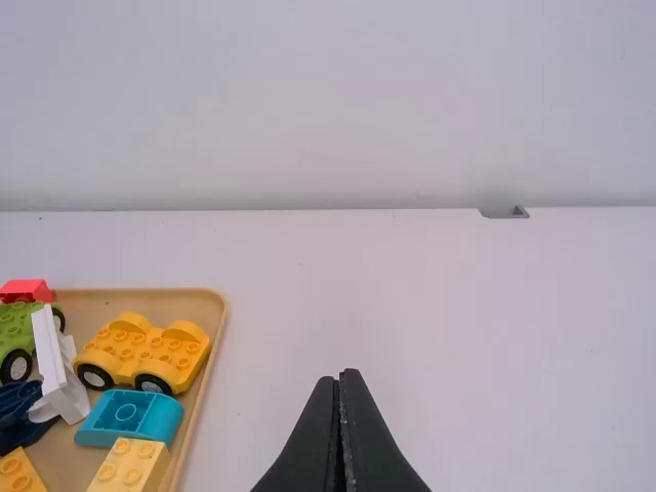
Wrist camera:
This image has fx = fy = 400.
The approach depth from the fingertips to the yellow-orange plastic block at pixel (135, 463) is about 4 inches.
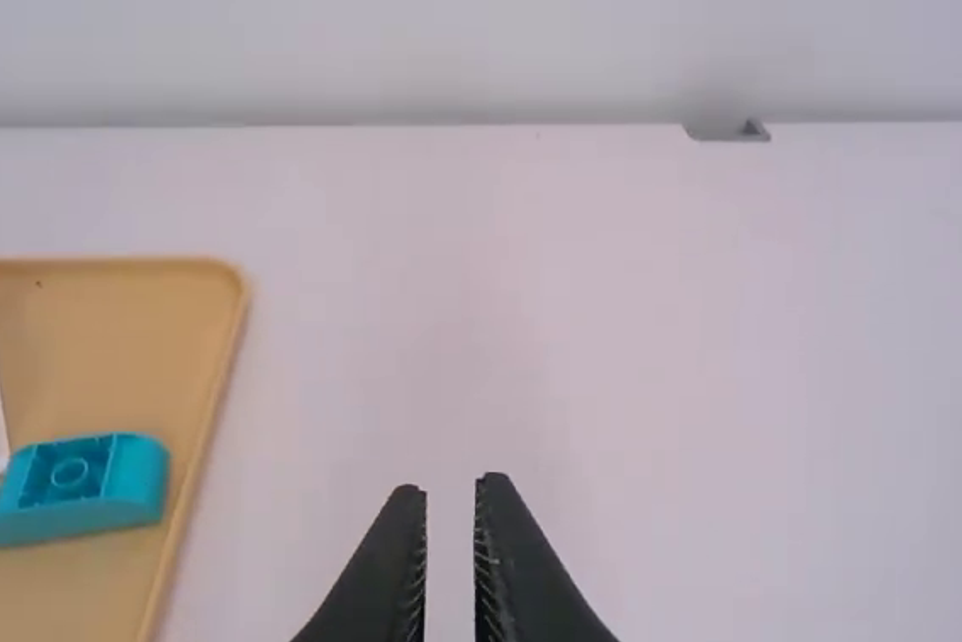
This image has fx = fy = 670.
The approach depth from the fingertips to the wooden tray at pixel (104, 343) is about 9 inches.
